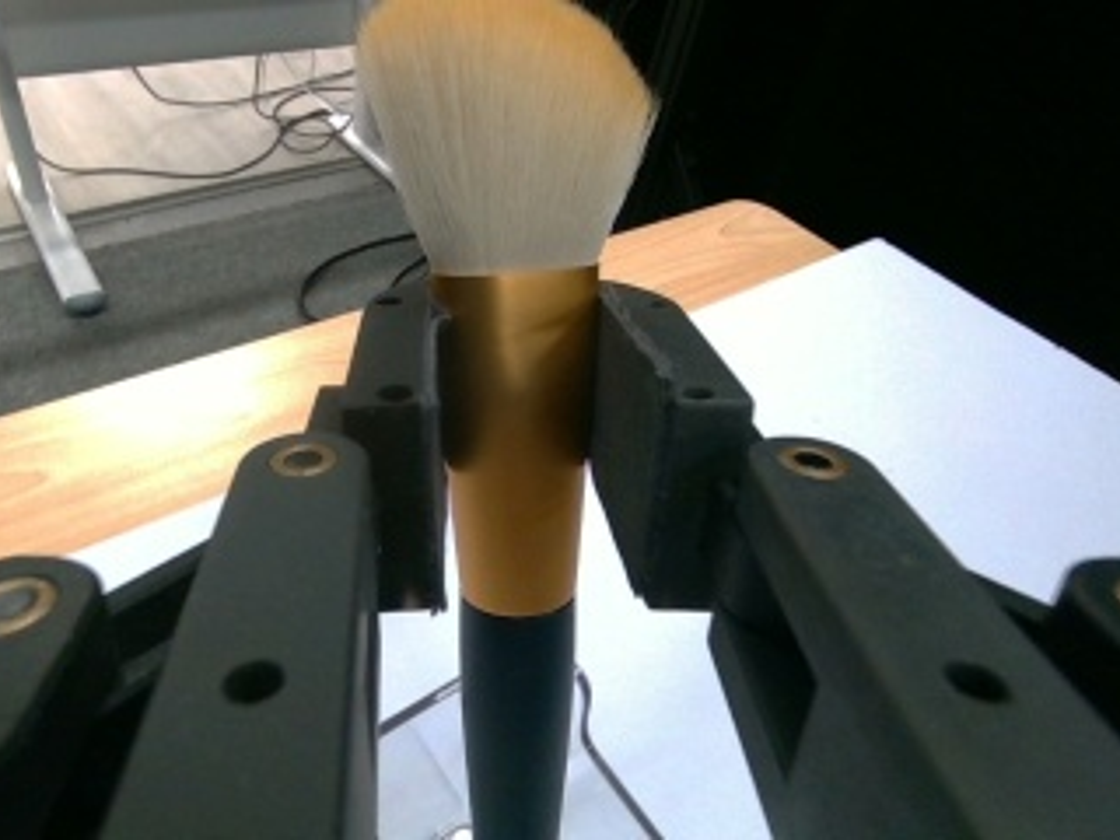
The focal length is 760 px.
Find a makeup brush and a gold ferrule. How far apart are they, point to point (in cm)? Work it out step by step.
Makeup brush: pixel (502, 82), depth ≈ 9.2 cm
Gold ferrule: pixel (519, 327), depth ≈ 10.2 cm
Gap in the image plane ≈ 2.9 cm
Depth gap = 10.2 - 9.2 = 1.0 cm
Straight-line distance = sqrt(gap in the image plane^2 + depth gap^2) = sqrt(2.9^2 + 1.0^2) = 3.1 cm
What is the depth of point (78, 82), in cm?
195.8
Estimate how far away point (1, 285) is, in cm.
135.9
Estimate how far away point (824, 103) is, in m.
1.156
